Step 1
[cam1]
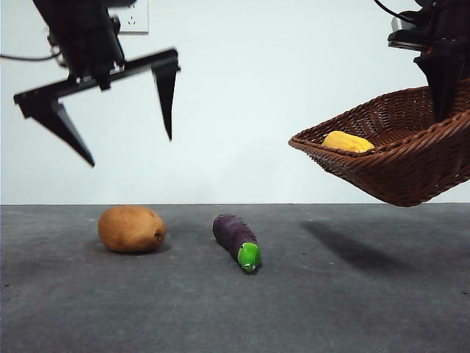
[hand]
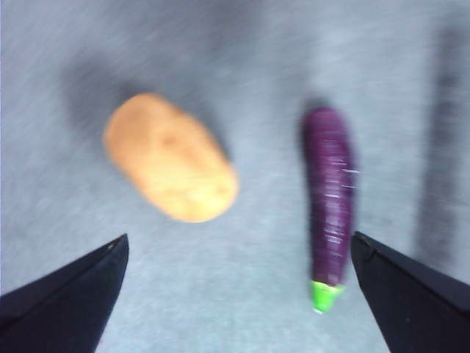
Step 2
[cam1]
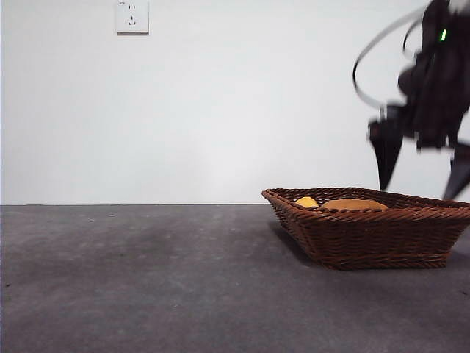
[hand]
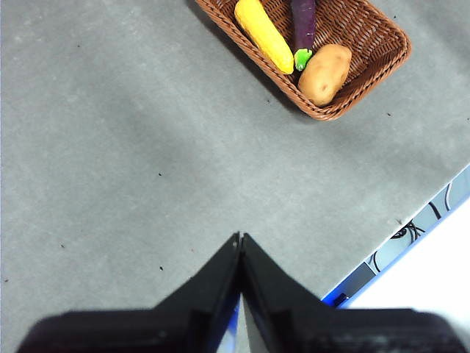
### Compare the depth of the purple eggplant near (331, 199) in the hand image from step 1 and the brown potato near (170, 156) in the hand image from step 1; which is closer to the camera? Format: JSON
{"result": "brown potato"}

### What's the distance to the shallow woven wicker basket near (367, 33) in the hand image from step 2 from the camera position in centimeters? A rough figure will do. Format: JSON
{"result_cm": 50}

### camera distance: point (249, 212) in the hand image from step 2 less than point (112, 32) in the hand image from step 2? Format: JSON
{"result": true}

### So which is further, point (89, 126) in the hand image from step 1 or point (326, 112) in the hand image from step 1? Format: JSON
{"result": "point (326, 112) in the hand image from step 1"}

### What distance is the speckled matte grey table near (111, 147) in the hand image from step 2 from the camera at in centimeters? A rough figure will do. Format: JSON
{"result_cm": 46}

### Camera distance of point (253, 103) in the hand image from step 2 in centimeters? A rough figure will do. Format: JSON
{"result_cm": 50}

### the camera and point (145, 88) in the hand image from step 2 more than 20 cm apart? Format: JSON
{"result": true}

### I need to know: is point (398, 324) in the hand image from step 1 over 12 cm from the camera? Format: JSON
{"result": false}

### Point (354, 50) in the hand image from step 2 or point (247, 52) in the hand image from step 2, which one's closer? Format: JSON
{"result": "point (247, 52) in the hand image from step 2"}

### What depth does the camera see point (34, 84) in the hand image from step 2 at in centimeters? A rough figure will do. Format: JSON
{"result_cm": 48}

